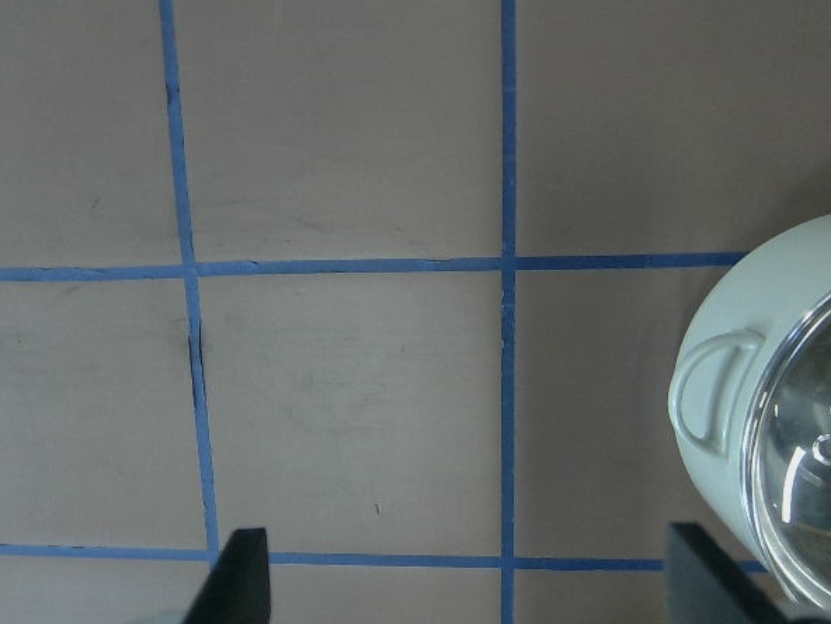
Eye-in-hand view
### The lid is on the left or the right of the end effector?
From what I can see, right.

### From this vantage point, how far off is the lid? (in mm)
The depth is 425 millimetres.

